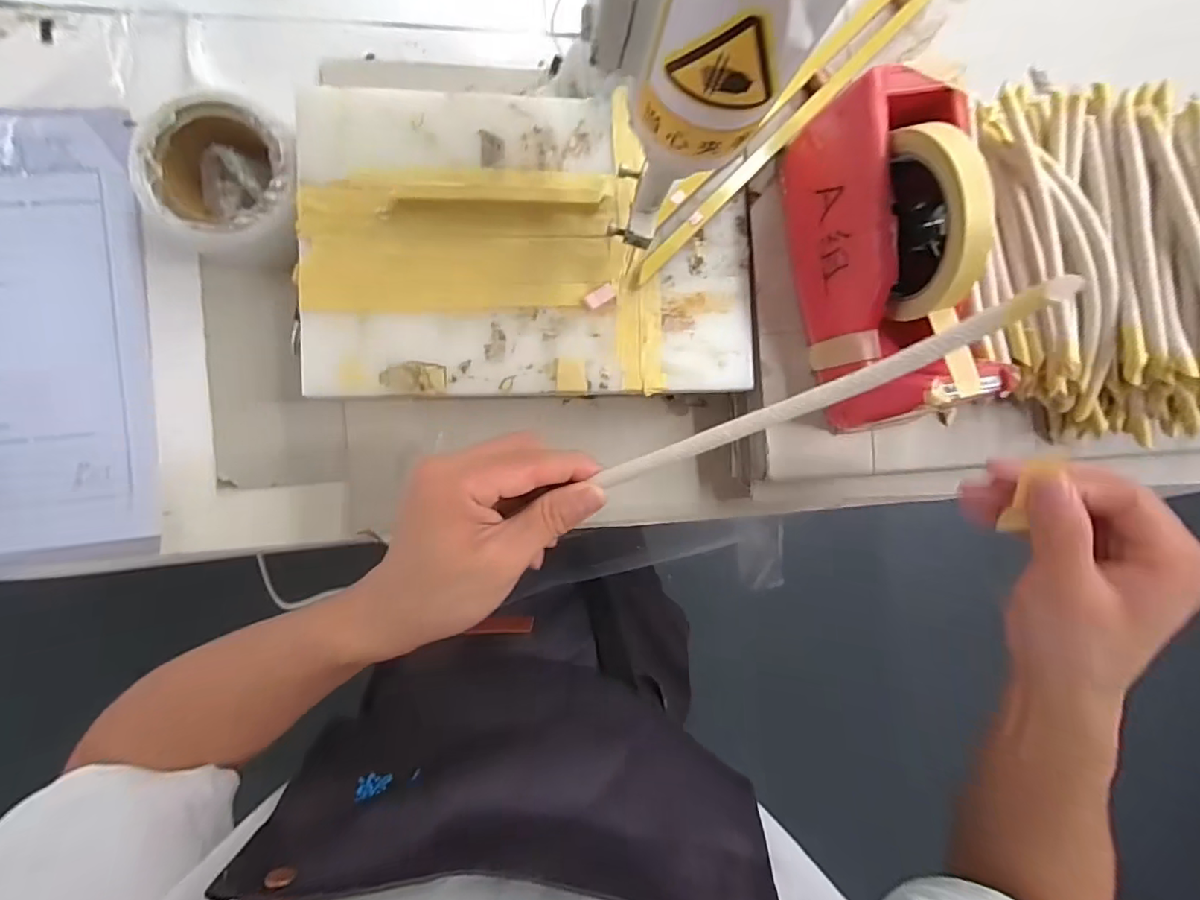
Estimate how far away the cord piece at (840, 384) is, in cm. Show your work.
Opposite edges: (604, 485), (1083, 283)
Physical size ≈ 22.6 cm
Size in pixels = sqrt((1083 - 604)^2 + (485 - 283)^2) = 520 px
Focal length ≈ 540 px
Distance = focal length * physical size / size in pixels = 540 * 22.6 / 520 = 23.5 cm
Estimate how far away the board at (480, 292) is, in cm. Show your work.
Opposite edges: (301, 248), (748, 248)
Physical size ≈ 29.9 cm
Size in pixels = 748 - 301 = 447 px
Distance = focal length * physical size / size in pixels = 540 * 29.9 / 447 = 36.1 cm
